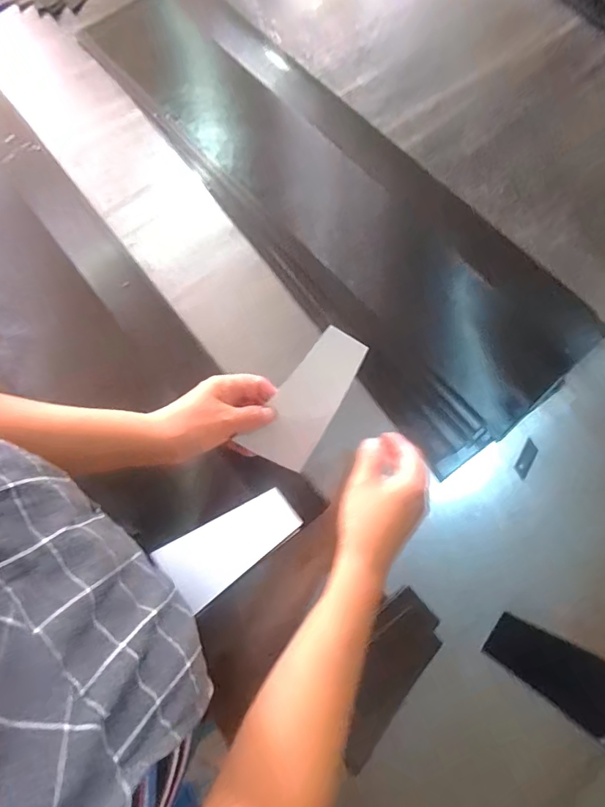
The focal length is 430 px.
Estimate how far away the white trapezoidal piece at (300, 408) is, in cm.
43.5
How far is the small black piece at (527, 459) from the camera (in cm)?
52.1
